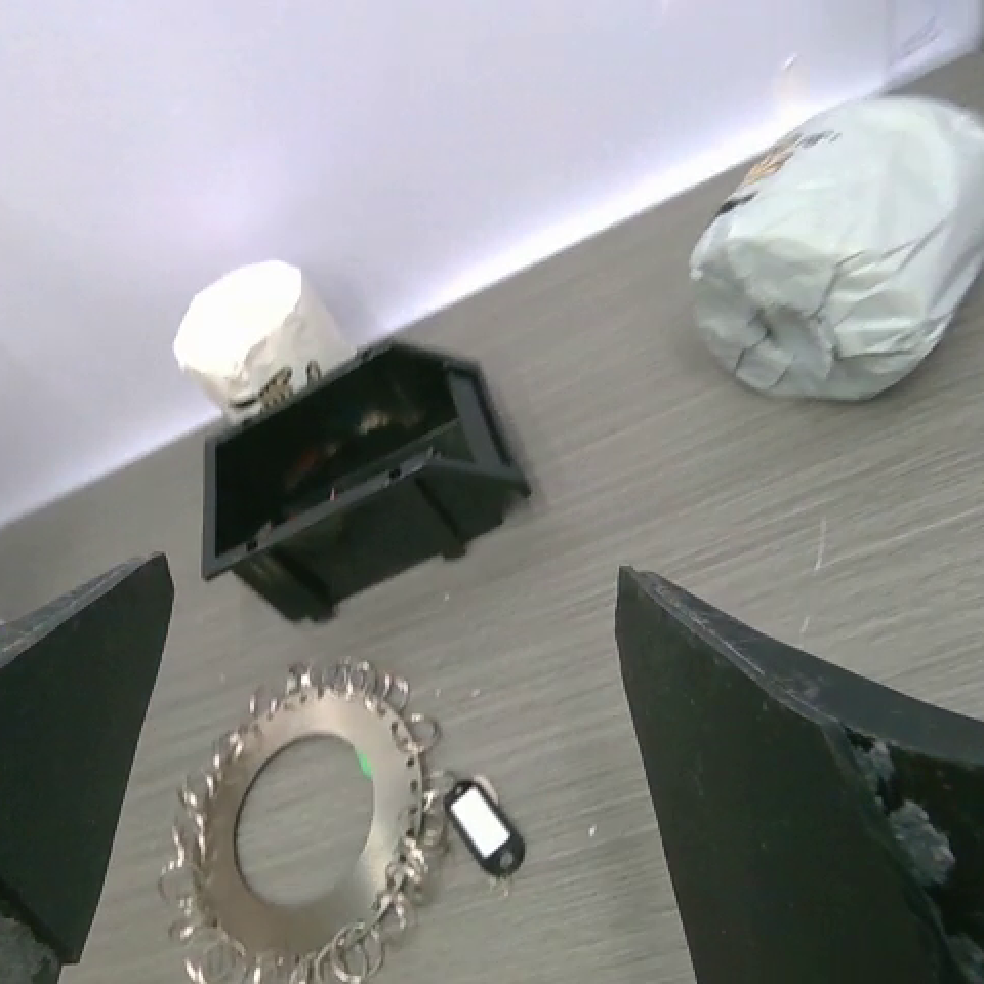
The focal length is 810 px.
Looking down the gripper's axis, the fingertips are behind the white roll by 322 mm.
Measured left/right from the fingertips, the crumpled grey bag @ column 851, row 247 sits 193 mm to the right.
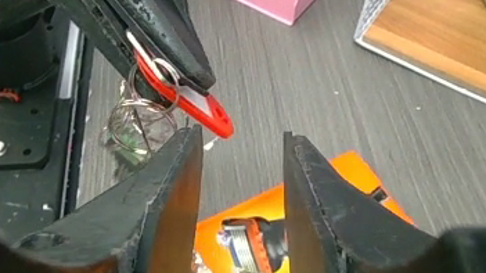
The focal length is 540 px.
Looking down the gripper's axis, the fingertips are behind the red-headed key @ column 204, row 111 by 21 mm.
Measured left/right from the fingertips, the red-headed key @ column 204, row 111 sits 12 mm to the left.
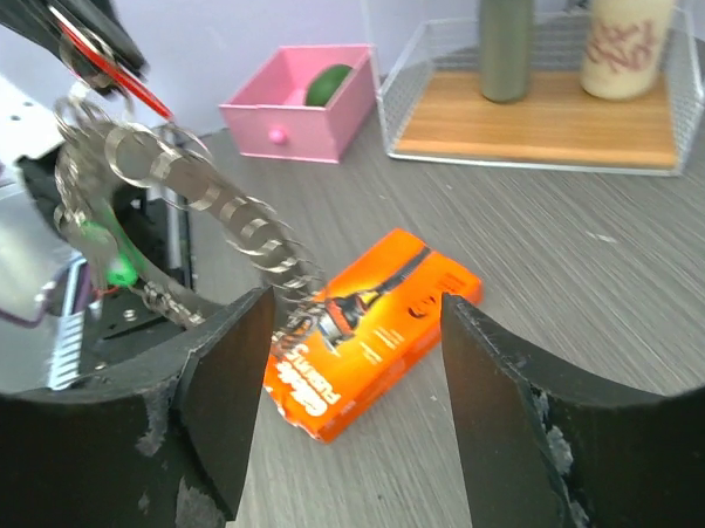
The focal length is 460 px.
Looking down the gripper's axis, the fingertips are behind the red-headed key @ column 105, row 67 by 68 mm.
Measured left/right from the fingertips, the red-headed key @ column 105, row 67 sits 88 mm to the left.
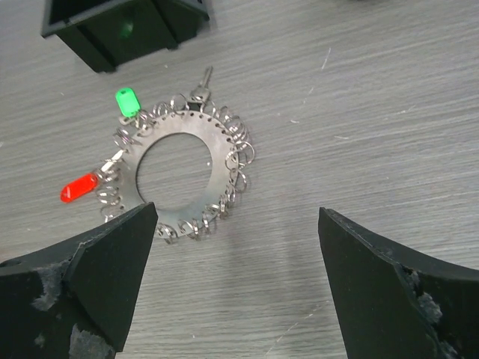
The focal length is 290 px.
Looking down the gripper's axis, the fingertips are behind the plain silvery key @ column 200, row 95 by 200 mm.
Measured left/right from the fingertips, the plain silvery key @ column 200, row 95 sits 42 mm to the left.
